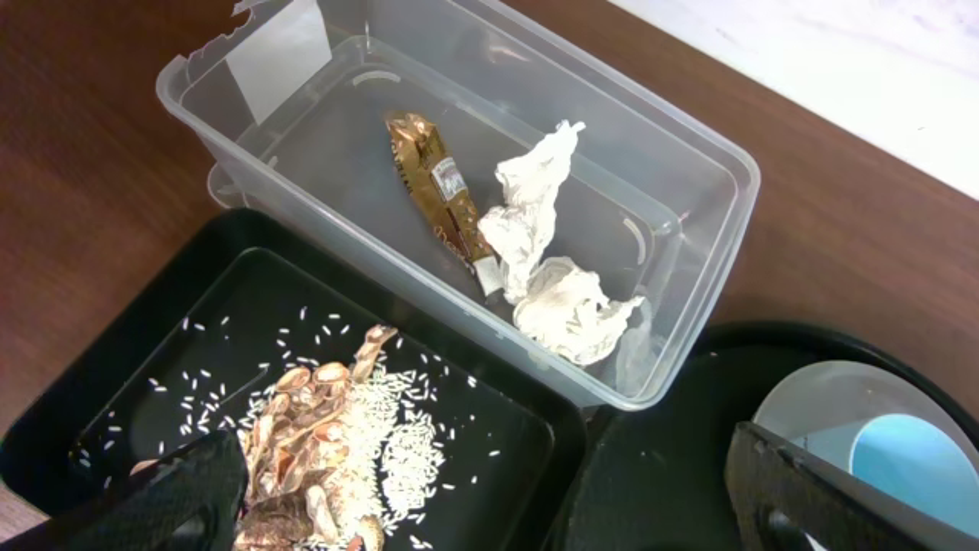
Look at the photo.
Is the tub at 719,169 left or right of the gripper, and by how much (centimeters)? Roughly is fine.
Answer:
Right 15cm
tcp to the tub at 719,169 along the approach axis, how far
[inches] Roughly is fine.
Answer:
10in
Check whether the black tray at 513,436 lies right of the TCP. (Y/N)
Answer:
Y
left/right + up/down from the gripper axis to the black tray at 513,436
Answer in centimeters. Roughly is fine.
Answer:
Right 2cm / down 16cm
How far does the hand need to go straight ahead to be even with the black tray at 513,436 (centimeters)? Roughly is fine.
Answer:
17cm
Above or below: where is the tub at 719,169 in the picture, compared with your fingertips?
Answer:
Above
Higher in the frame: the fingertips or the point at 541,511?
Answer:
The fingertips
